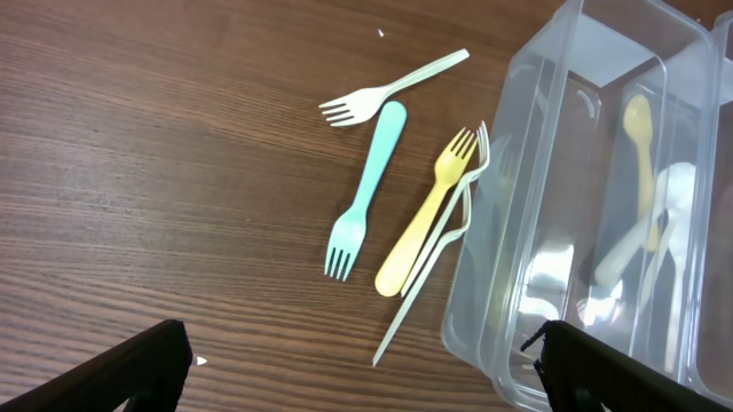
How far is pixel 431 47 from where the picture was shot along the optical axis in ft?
1.132

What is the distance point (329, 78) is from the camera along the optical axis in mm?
314

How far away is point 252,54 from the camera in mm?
301

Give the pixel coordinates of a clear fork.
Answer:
(432, 256)

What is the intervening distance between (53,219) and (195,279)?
0.100 m

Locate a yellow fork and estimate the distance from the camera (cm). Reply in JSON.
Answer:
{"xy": [426, 212], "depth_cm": 30.7}

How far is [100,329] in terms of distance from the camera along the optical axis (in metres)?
0.242

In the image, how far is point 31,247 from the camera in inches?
9.47

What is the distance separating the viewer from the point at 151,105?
0.275m

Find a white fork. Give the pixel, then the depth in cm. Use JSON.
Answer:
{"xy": [364, 104], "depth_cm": 31.4}

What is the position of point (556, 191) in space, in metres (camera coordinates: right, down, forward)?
(0.180, -0.014, 0.350)

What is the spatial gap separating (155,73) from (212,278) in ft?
0.528

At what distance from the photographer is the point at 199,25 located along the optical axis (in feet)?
0.966

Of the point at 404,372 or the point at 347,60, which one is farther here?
the point at 347,60

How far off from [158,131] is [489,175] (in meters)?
0.270

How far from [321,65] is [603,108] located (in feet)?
0.965

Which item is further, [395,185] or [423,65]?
[423,65]

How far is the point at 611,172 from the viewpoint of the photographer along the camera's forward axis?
371 millimetres

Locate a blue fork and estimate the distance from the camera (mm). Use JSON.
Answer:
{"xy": [367, 188], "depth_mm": 299}

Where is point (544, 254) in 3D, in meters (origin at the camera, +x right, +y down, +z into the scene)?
(0.162, 0.043, 0.335)

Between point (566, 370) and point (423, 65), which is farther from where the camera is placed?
point (423, 65)
